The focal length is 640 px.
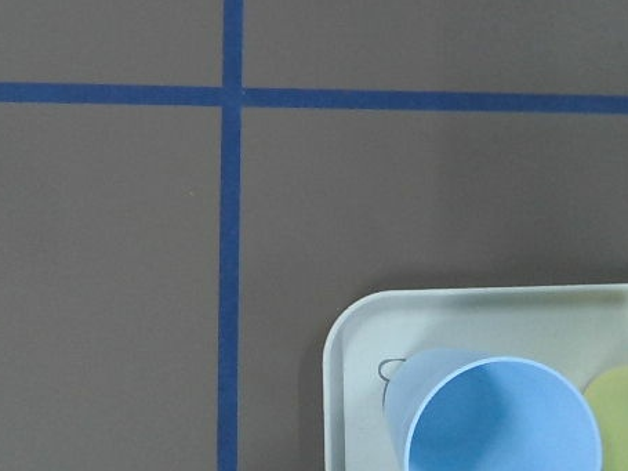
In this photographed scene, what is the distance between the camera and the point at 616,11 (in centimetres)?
34.2

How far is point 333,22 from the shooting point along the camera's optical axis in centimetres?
32.5

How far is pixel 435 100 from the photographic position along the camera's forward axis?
33.0cm

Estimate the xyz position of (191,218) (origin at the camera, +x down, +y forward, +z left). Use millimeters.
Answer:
(-8, 315, 61)

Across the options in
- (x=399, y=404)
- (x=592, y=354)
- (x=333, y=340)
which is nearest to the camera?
(x=399, y=404)

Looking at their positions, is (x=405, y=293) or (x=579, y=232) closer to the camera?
(x=405, y=293)

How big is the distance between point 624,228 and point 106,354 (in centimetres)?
27.1

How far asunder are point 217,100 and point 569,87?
0.182m

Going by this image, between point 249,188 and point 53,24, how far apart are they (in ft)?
0.409

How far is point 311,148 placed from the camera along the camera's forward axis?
32.2cm

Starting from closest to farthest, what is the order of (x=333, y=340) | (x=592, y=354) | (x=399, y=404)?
1. (x=399, y=404)
2. (x=333, y=340)
3. (x=592, y=354)

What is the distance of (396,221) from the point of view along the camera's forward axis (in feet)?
1.071

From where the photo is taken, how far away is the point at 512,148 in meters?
0.334

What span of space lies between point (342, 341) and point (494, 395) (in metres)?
0.076

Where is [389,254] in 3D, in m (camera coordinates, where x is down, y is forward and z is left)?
(0.010, 0.326, -0.038)

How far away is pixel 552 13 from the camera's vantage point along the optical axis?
338mm

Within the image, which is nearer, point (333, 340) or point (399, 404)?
point (399, 404)

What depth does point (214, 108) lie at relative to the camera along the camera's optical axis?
31.7cm

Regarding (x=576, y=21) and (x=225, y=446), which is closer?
(x=225, y=446)

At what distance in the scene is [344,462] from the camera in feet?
1.046

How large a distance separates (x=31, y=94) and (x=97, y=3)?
55mm

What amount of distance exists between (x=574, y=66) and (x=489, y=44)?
0.047 m

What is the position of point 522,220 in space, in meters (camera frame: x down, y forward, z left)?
(-0.008, 0.334, -0.107)
